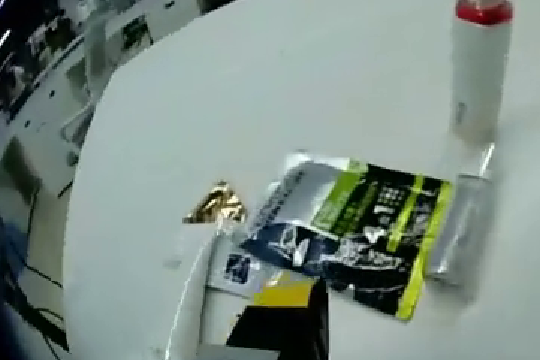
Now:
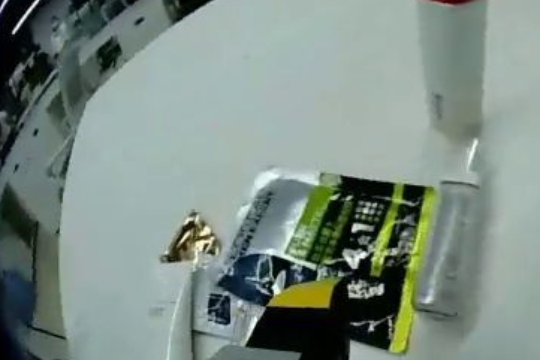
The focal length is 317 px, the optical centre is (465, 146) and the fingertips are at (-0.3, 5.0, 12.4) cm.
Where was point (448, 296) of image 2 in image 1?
[457, 271]
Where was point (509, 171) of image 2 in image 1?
[520, 174]
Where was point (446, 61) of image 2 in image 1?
[472, 76]
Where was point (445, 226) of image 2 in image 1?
[459, 214]
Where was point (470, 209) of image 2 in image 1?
[482, 203]
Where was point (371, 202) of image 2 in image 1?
[394, 189]
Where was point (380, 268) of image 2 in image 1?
[396, 245]
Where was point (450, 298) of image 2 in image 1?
[460, 272]
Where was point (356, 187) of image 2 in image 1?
[381, 175]
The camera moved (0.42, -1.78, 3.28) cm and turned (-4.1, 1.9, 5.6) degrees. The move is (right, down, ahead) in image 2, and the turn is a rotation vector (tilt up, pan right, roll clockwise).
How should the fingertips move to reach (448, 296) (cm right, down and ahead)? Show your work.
In image 1: (457, 271)
Lens distortion: too large to triangulate
Estimated depth: about 15.1 cm
Right of the camera: about -0.9 cm
Down from the camera: about 7.7 cm
Offset = (right, down, depth) - fingertips = (-0.9, 7.7, 15.1) - (-0.3, 5.0, 12.4) = (-0.6, 2.7, 2.7) cm
Is that point where the fingertips would close? no
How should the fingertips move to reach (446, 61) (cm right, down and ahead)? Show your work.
In image 1: (472, 76)
Lens distortion: too large to triangulate
Estimated depth: about 20.9 cm
Right of the camera: about -1.3 cm
Down from the camera: about -5.8 cm
Offset = (right, down, depth) - fingertips = (-1.3, -5.8, 20.9) - (-0.3, 5.0, 12.4) = (-1.0, -10.8, 8.5) cm
Is that point where the fingertips would close? no
